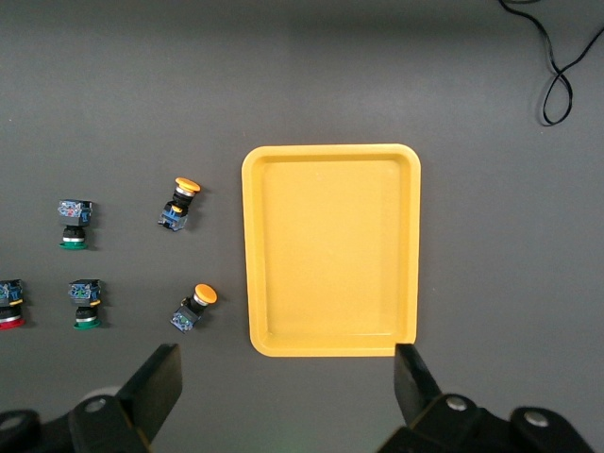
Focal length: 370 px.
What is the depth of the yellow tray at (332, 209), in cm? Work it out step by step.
Real span ≈ 33.2 cm
Opposite edges: (331, 145), (331, 355)
Span in the image = 355 - 145 = 210 px
Distance = focal length × real span / span in the image = 370 × 33.2 / 210 = 58.5 cm
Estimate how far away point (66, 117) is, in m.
0.570
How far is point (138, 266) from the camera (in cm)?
60.5
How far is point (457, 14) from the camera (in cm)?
52.9
